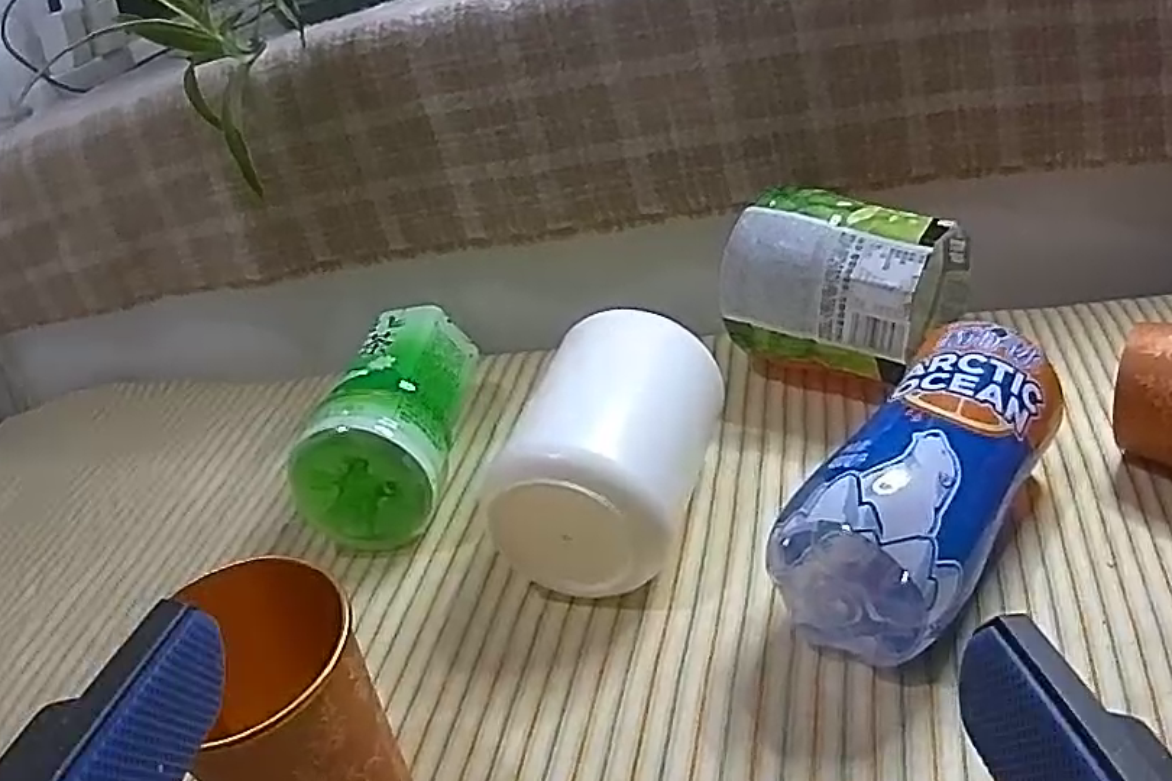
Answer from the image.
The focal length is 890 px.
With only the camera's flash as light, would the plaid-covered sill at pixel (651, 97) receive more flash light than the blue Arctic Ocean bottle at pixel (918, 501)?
No
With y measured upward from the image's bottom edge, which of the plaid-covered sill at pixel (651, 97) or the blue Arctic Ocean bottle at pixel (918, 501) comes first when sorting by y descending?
The plaid-covered sill
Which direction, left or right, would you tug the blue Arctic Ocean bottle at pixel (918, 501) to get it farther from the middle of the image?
Right
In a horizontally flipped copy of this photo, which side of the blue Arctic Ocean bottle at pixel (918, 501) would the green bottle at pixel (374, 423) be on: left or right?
Right
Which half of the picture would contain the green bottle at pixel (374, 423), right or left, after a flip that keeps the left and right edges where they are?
Left
